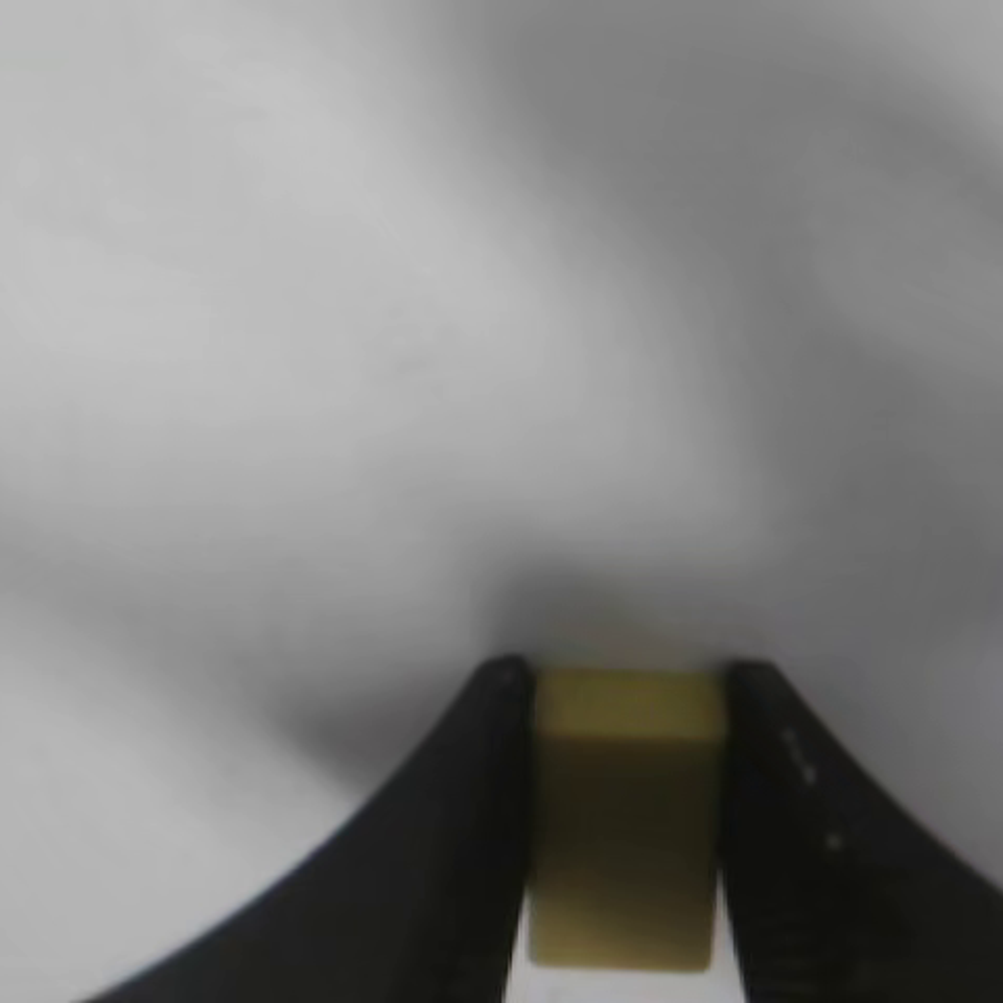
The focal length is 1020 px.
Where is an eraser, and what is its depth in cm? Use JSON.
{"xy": [621, 805], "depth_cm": 10.6}
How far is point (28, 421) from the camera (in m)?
0.11
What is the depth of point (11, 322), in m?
0.10
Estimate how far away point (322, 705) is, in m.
0.12
